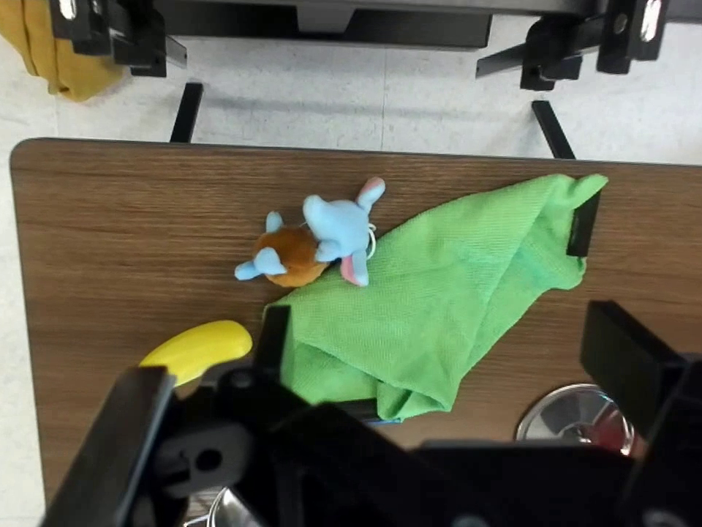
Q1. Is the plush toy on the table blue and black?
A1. No, the plush toy is mainly light blue and brown, with some pink.

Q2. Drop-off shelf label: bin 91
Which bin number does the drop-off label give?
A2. The drop-off label gives bin 91.

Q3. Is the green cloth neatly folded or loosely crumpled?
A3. Loosely crumpled

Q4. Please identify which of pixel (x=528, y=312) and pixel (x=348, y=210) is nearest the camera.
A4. pixel (x=348, y=210)

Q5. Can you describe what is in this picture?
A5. A robot's dark gripper is over a brown wood-grain table holding a green cloth, a small plush toy, a yellow object and shiny metal items.

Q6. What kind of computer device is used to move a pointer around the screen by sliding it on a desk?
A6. A mouse

